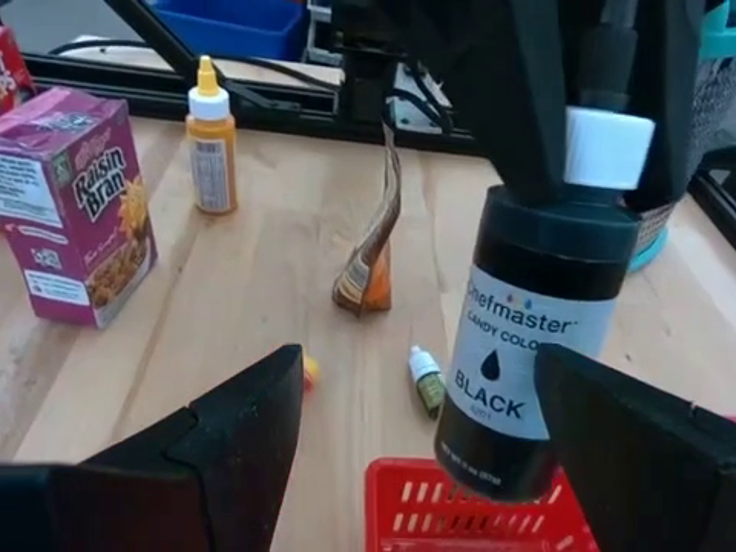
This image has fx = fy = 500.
Query: For this image, determine the depth of the spot at pixel column 367, row 109. Reply in plain English.
Result: It's roughly 503 mm from the lens.
Query: Tell me the depth offset from the spot at pixel column 414, row 278 to the spot at pixel column 270, row 86. Reply in plain English.
Result: I'd say 162 mm.
Query: checking depth order, the spot at pixel column 644, row 92 or the spot at pixel column 643, row 356 nearer the camera? Reply in plain English.
Result: Closer: the spot at pixel column 644, row 92
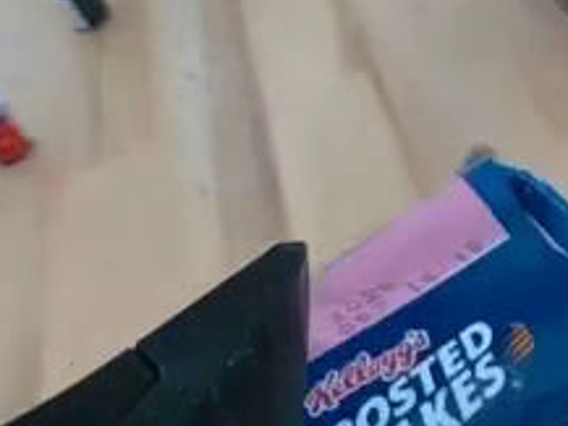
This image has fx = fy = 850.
Query: For this image, determine the depth of the spot at pixel column 45, row 409. Reply in plain English.
Result: It's roughly 68 mm from the lens.
Query: Tell me the depth offset from the spot at pixel column 344, row 137 to the spot at pixel column 66, row 35. Reply in plain English.
Result: I'd say 108 mm.
Query: checking depth order, the spot at pixel column 155, row 398 or the spot at pixel column 527, row 145 nearer the camera? Reply in plain English.
Result: Closer: the spot at pixel column 155, row 398
